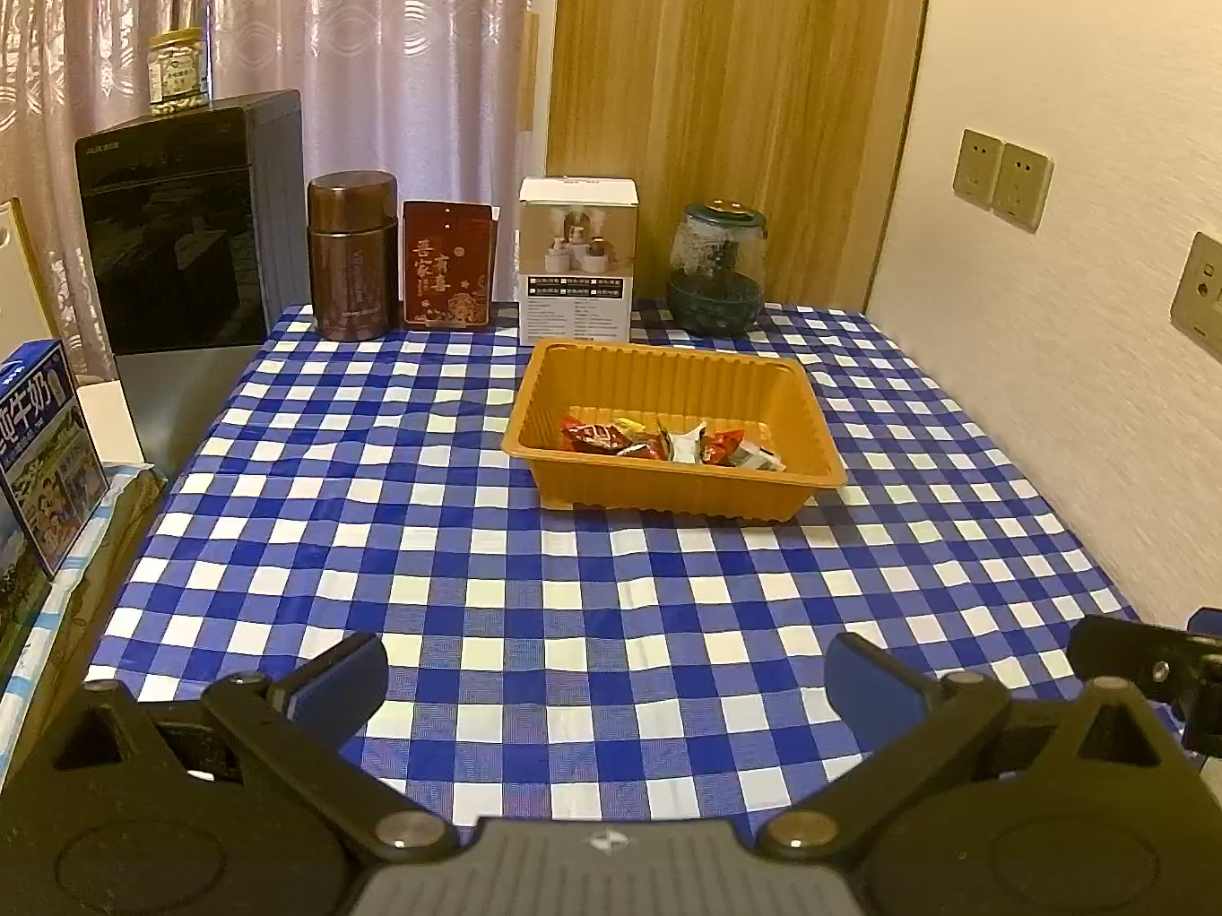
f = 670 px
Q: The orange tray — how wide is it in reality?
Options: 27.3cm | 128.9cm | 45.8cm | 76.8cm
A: 27.3cm
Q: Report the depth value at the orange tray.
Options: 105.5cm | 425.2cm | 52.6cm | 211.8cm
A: 52.6cm
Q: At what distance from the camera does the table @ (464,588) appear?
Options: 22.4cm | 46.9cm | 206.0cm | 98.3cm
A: 46.9cm
